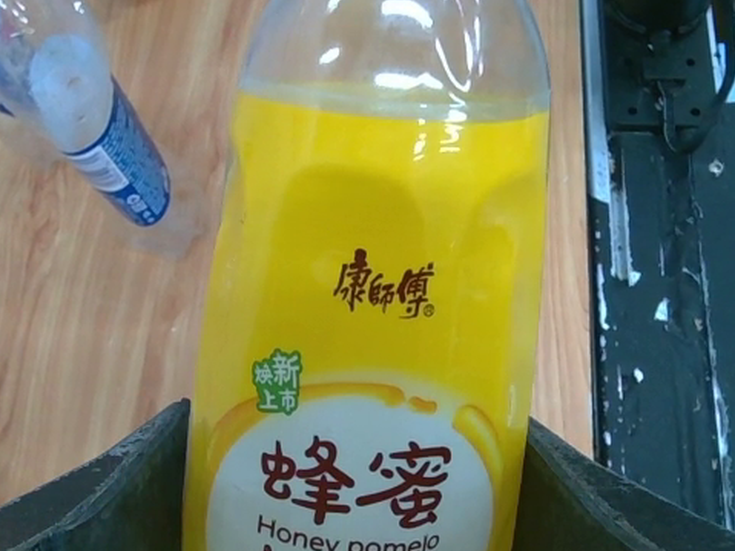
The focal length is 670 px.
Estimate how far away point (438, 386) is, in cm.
9.3
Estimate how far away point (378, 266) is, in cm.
8.7
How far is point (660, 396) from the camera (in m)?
0.38
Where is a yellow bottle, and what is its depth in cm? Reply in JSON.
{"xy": [362, 399], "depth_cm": 9.2}
